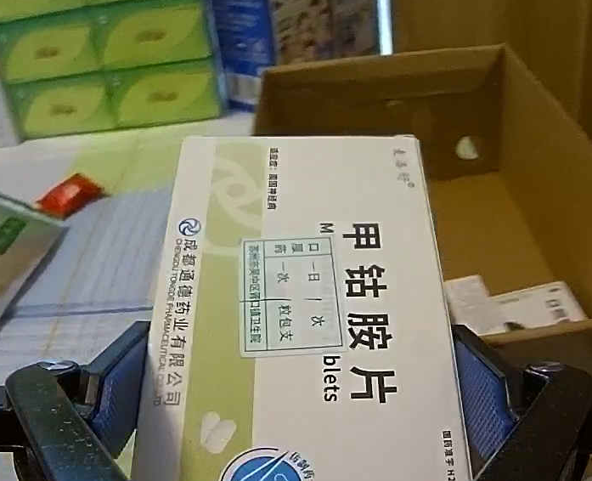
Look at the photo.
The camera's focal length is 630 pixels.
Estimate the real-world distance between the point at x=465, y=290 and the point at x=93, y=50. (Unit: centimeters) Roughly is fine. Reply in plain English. Taking depth into account, the point at x=465, y=290 and the point at x=93, y=50 are 52 centimeters apart.
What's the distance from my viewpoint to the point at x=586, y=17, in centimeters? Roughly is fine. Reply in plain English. The camera sees the point at x=586, y=17 at a depth of 83 centimeters.
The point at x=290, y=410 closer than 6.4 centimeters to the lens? no
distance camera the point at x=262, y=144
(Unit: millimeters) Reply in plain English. Relative to the camera, the point at x=262, y=144 sits at a depth of 170 millimeters.
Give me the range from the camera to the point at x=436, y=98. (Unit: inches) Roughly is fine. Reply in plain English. From the viewpoint of this photo, the point at x=436, y=98 is 21 inches away.
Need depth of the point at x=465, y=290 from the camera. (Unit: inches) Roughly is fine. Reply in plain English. The range from the camera to the point at x=465, y=290 is 16 inches.
